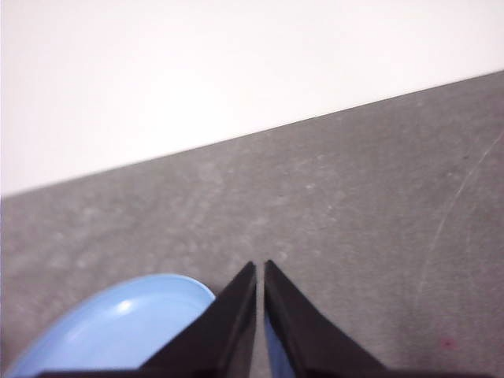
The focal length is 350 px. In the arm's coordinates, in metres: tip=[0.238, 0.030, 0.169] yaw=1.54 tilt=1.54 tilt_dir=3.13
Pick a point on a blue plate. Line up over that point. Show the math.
Blue plate: pixel (118, 326)
Going straight down, the gripper lands: below the picture
Error right in the picture ≈ -0.199 m
Error up in the picture ≈ 0.170 m
Picture right, in the arm's axes = (cos(yaw), sin(yaw)) = (cos(1.54), sin(1.54)) = (0.031, 1.000)
Picture up, in the arm's axes = (-sin(yaw), cos(yaw)) = (-1.000, 0.031)
Move = error right × picture right + error up × picture up = -0.199 × (0.031, 1.000) + 0.170 × (-1.000, 0.031) = (-0.176, -0.194) m
Target = tip + move = (0.238, 0.030) + (-0.176, -0.194) = (0.062, -0.164) m
Length of the move = √((-0.176)² + (-0.194)²) = 0.262 m
Lined up already (within 0.02 m)? 0.262 ≥ 0.02, so no
